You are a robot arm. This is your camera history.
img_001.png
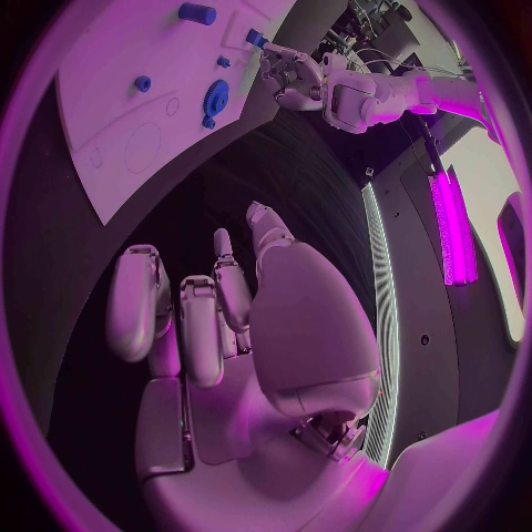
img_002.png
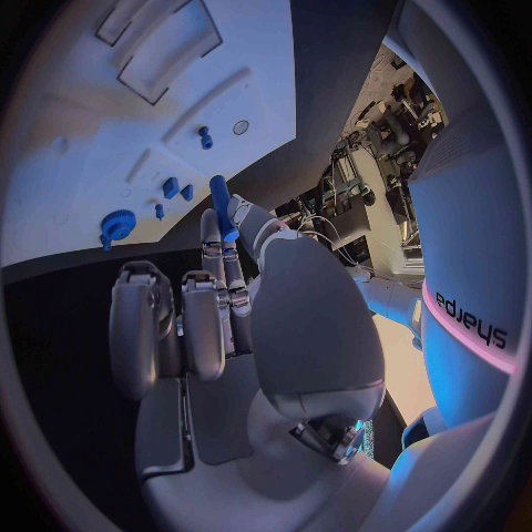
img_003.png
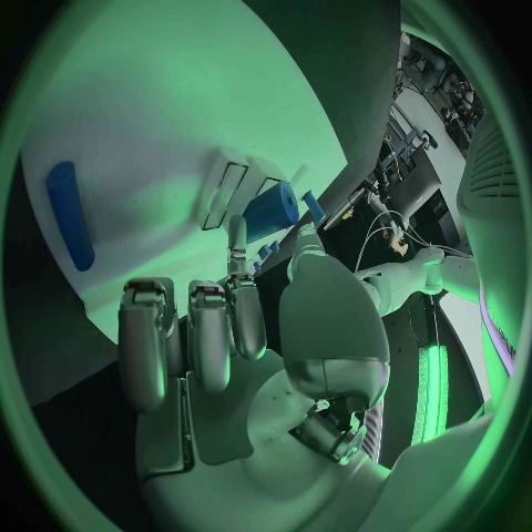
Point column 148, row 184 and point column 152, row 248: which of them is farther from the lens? The farther one is point column 152, row 248.
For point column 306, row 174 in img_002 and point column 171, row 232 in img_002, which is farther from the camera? Point column 306, row 174 in img_002 is further.
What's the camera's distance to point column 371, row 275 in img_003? Approximately 0.328 meters.
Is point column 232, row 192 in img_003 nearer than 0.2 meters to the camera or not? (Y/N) Y.
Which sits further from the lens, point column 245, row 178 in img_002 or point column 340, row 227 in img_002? Point column 340, row 227 in img_002, by depth.
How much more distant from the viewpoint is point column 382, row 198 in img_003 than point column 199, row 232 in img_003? by 0.471 meters
